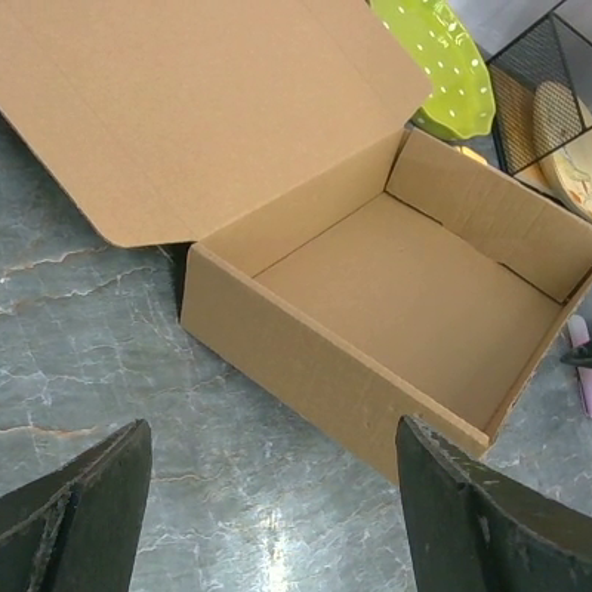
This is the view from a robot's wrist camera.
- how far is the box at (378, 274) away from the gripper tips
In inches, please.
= 11.9
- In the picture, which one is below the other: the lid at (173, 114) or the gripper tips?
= the gripper tips
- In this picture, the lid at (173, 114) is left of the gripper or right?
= left
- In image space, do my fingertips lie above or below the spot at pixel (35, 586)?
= above
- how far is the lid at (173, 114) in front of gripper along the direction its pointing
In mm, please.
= 237
